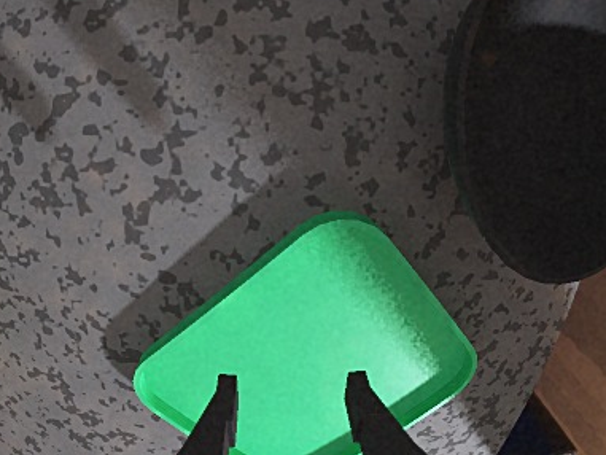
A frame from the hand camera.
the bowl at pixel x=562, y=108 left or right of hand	right
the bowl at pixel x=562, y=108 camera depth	17.6 centimeters
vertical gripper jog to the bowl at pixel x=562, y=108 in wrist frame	up by 11.6 centimeters
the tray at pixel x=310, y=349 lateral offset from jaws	right by 1.5 centimeters
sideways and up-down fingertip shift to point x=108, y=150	left by 8.8 centimeters / up by 8.8 centimeters
